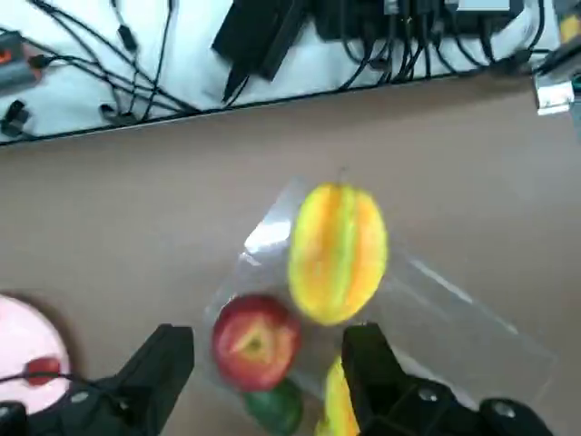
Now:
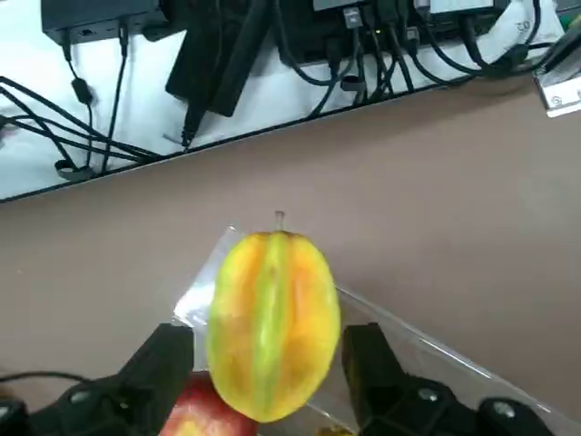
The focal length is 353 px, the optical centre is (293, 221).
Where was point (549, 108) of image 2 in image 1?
[540, 107]
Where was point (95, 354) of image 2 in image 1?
[136, 283]
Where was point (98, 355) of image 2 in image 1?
[139, 284]
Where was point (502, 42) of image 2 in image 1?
[509, 43]
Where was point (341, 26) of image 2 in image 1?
[380, 12]
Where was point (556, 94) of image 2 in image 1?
[547, 96]
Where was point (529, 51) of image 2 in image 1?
[531, 55]
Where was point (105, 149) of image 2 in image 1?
[149, 97]
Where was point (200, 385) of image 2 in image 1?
[264, 300]
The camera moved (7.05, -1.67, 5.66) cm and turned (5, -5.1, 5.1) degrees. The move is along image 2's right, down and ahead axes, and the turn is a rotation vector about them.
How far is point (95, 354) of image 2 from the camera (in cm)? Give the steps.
Match in image 1: (136, 283)
Lens distortion: small
Corrected for the turn = (136, 283) rotated by (-5, 5.1, -5.1) degrees = (177, 325)
Parallax in x = 177 - 95 = 82 px
Pixels from centre = 177 - 293 = -116 px
Depth = (focal length · move right - pixels from centre · move ahead) / parallax = (353 · 7.05 - (-116) · 5.66) / 82 = (2488.65 - (-656.56)) / 82 = 3145.21 / 82 = 38.4 cm
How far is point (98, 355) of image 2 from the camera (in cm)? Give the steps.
Match in image 1: (139, 284)
Lens distortion: small
Corrected for the turn = (139, 284) rotated by (-5, 5.1, -5.1) degrees = (180, 326)
Parallax in x = 180 - 98 = 82 px
Pixels from centre = 180 - 293 = -113 px
Depth = (focal length · move right - pixels from centre · move ahead) / parallax = (353 · 7.05 - (-113) · 5.66) / 82 = (2488.65 - (-639.58)) / 82 = 3128.23 / 82 = 38.1 cm
